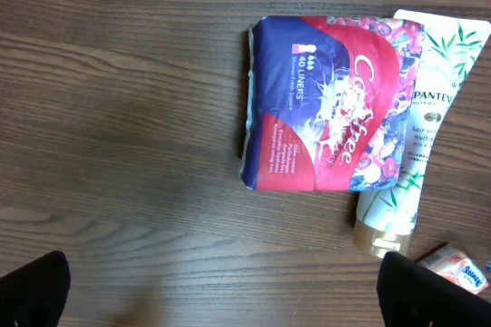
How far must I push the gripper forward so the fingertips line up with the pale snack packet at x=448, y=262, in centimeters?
The pale snack packet at x=448, y=262 is 15.5 centimeters ahead.
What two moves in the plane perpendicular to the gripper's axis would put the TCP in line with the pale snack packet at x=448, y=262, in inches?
Move the gripper 9.4 inches to the right and 6.0 inches down.
